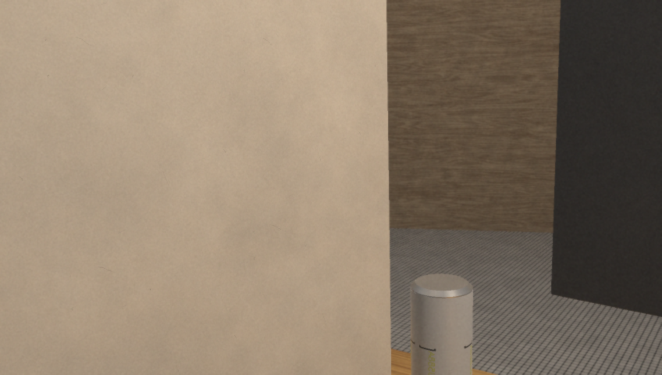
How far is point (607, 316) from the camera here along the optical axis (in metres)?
2.458

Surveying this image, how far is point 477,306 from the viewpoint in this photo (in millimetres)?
2590

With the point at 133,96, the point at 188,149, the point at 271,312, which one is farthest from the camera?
the point at 271,312

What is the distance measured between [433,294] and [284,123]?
0.269 meters

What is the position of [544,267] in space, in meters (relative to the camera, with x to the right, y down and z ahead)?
(0.980, 0.367, 3.049)

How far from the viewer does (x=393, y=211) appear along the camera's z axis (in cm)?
383.7

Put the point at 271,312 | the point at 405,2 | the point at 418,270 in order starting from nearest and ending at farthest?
1. the point at 271,312
2. the point at 418,270
3. the point at 405,2

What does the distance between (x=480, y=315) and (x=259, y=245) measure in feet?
7.538

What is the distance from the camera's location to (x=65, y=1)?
0.251m

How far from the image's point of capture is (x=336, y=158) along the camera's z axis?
0.362 meters

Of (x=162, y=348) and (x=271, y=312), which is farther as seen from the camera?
(x=271, y=312)

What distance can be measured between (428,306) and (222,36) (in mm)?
327

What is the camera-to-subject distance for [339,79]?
356 millimetres

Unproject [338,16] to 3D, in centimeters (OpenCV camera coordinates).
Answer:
(0.4, -9.0, 35.1)

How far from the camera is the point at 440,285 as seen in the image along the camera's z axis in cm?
56.1

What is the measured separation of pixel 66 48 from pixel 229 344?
0.156 m

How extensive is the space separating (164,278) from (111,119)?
0.074 meters

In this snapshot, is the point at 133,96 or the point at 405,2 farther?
the point at 405,2

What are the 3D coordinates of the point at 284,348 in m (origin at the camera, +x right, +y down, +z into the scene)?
(-0.024, 0.085, 0.350)

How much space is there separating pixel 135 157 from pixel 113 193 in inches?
0.69

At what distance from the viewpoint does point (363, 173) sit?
37.8cm

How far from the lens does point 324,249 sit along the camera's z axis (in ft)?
1.190

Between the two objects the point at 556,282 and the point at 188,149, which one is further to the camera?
the point at 556,282
